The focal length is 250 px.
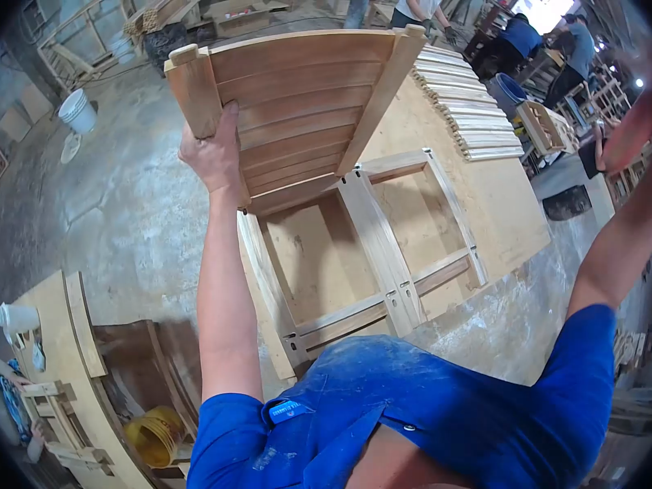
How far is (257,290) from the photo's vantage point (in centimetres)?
57.9

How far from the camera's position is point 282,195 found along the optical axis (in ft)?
1.97

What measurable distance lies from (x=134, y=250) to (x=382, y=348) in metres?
1.61

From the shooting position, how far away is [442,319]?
1.48 m

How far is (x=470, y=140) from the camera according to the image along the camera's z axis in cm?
75.0

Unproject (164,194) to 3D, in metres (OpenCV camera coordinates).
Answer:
(-1.069, -0.322, 1.390)

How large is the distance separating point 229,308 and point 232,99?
26.8 centimetres

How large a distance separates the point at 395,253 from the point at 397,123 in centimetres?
45.6

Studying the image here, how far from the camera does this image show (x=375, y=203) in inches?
24.57

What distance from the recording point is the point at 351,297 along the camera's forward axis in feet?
2.02

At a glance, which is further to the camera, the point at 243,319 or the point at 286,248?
the point at 286,248

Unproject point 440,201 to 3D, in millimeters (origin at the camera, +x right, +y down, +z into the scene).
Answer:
(356, -132, 713)

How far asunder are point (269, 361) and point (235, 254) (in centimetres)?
34.1

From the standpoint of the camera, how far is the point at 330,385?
0.989 ft

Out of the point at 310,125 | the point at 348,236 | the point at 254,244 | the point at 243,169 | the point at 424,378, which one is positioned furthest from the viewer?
the point at 348,236

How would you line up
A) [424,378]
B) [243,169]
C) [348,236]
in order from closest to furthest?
1. [424,378]
2. [243,169]
3. [348,236]

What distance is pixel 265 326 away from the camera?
1.877ft

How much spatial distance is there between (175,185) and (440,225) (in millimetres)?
1581

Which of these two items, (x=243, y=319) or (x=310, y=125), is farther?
(x=310, y=125)

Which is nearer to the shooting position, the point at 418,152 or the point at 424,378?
the point at 424,378

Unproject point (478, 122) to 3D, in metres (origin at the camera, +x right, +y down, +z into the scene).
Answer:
(0.605, -0.477, 0.770)

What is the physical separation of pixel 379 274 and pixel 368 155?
0.35 meters

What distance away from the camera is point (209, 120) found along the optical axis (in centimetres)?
25.6
